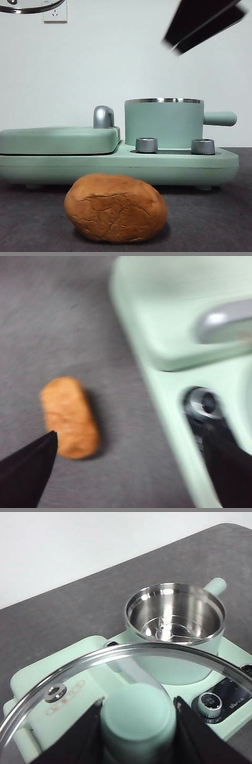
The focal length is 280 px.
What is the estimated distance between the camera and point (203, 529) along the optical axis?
0.990 metres

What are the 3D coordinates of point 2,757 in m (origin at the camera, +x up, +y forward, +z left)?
(-0.064, 0.153, 0.066)

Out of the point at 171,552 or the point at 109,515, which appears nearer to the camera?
the point at 109,515

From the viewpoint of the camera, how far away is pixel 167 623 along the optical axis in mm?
481

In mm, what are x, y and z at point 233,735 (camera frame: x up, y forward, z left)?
(-149, 420, -165)

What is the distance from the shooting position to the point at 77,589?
2.474 ft

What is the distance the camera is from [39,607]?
70.5 centimetres

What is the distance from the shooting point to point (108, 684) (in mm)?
197

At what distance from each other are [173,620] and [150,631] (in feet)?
0.175

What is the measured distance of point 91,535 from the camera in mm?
745

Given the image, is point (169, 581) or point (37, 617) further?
point (169, 581)

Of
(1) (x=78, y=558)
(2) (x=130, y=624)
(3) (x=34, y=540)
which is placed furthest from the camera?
(1) (x=78, y=558)

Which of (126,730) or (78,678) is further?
(78,678)

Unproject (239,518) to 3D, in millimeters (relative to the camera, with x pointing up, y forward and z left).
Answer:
(466, 1076, -441)

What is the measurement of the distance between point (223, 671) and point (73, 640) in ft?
1.512

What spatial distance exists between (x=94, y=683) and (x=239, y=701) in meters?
0.279

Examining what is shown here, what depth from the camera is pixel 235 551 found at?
2.808ft

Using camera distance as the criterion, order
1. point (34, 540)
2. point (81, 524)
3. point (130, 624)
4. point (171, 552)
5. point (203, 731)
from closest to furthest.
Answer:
point (203, 731), point (130, 624), point (34, 540), point (81, 524), point (171, 552)

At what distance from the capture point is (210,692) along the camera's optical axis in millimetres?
401

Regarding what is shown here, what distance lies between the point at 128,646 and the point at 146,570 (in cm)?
64.4

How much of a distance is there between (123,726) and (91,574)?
741 mm

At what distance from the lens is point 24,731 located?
0.372m

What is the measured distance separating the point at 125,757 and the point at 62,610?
614 millimetres
